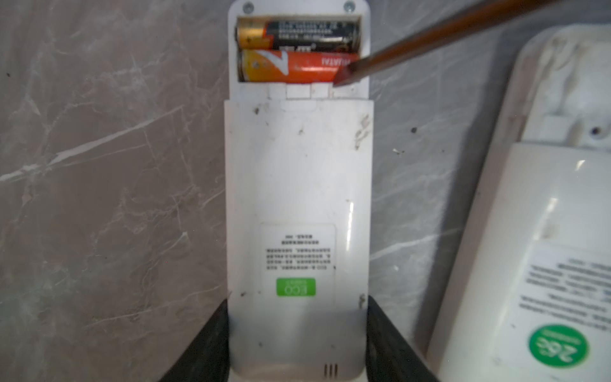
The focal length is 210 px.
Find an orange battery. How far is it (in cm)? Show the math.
Pixel: (262, 65)
Edges: (238, 65), (338, 68)
Apparent size = sqrt((338 - 238)^2 + (68 - 65)^2) = 100 px
True size: about 3.6 cm
Distance from the camera = focal length * true size / apparent size = 210 * 3.6 / 100 = 7.6 cm
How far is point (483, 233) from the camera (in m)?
0.074
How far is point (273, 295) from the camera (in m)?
0.081
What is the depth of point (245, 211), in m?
0.080
